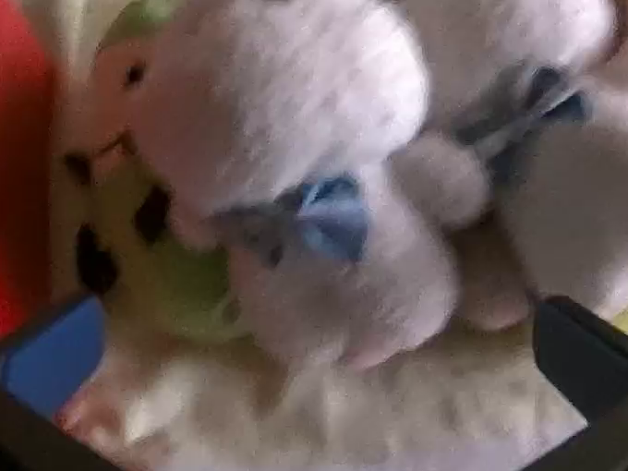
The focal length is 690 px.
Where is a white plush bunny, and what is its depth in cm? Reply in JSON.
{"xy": [284, 80], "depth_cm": 16.4}
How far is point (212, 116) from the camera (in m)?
0.167
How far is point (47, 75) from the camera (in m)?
0.311
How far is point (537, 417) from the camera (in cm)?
22.8
